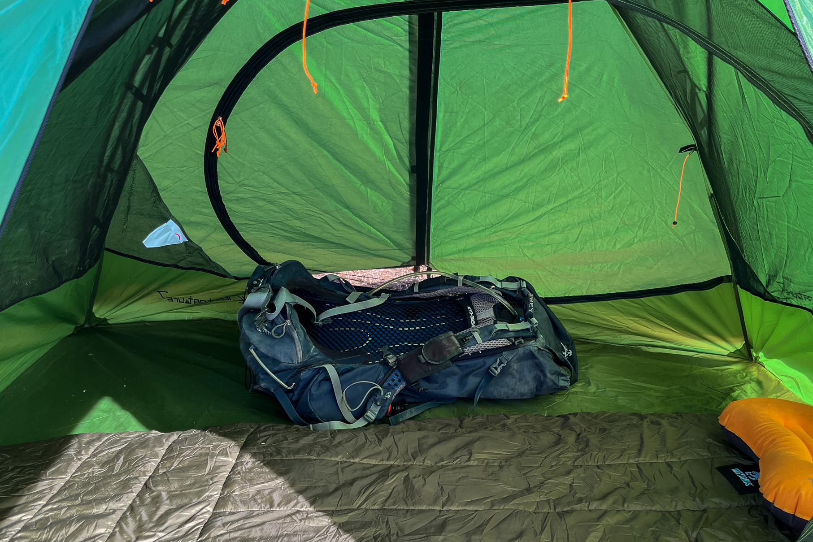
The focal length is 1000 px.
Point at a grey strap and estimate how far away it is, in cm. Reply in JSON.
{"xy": [350, 308], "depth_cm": 212.7}
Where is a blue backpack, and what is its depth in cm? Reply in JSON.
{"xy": [396, 345], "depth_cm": 211.0}
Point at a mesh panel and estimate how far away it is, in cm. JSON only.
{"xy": [387, 325], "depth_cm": 213.5}
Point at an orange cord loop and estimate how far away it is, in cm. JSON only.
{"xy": [681, 174], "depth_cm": 221.1}
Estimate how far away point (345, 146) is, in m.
2.275
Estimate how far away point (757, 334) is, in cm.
221.2
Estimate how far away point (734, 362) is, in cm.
225.1
